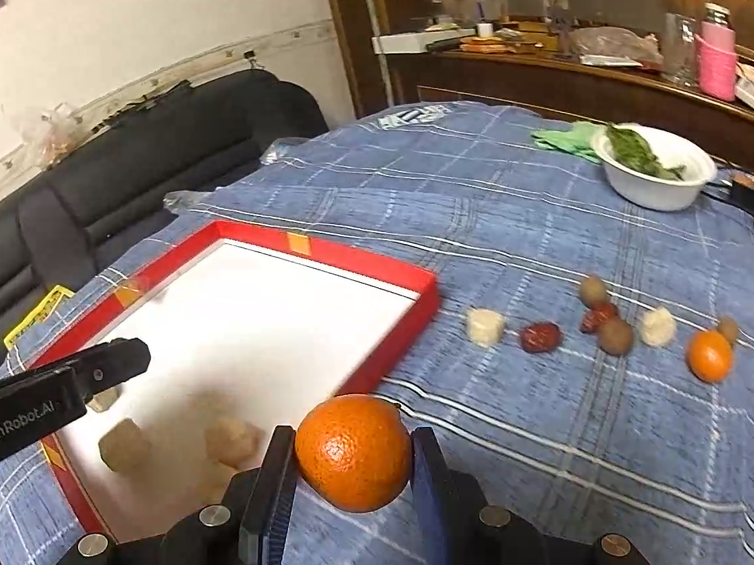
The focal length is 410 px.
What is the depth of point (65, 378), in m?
0.118
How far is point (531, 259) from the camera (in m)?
0.303
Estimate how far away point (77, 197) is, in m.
0.963
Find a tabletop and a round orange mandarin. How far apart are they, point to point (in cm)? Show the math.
Tabletop: pixel (624, 507), depth ≈ 15.5 cm
Round orange mandarin: pixel (355, 461), depth ≈ 9.8 cm
Difference in the image plane ≈ 14.1 cm
Depth difference = 15.5 − 9.8 = 5.7 cm
Distance = √(difference in the image plane² + depth difference²) = √(14.1² + 5.7²) = 15.2 cm
